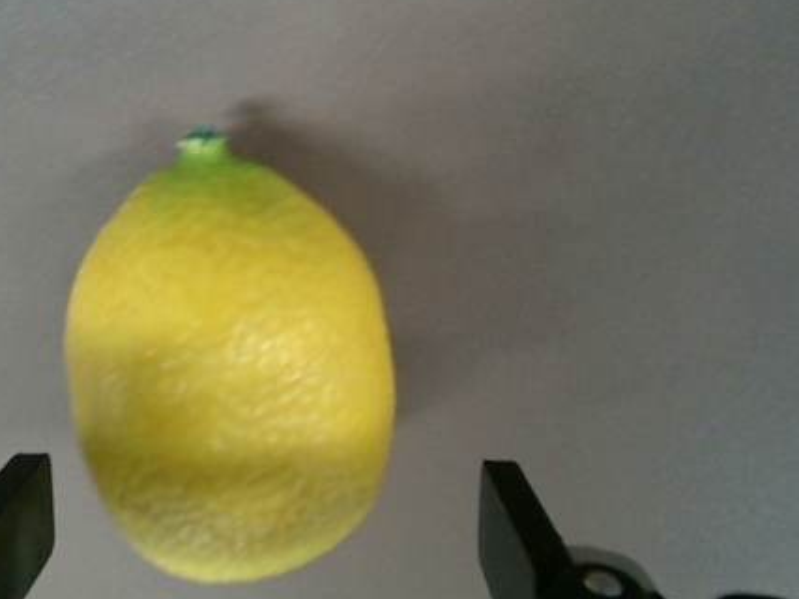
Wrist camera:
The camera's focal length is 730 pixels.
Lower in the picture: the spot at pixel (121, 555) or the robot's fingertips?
The spot at pixel (121, 555)

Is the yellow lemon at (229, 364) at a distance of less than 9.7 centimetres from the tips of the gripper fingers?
Yes

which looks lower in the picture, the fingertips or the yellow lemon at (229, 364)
The fingertips

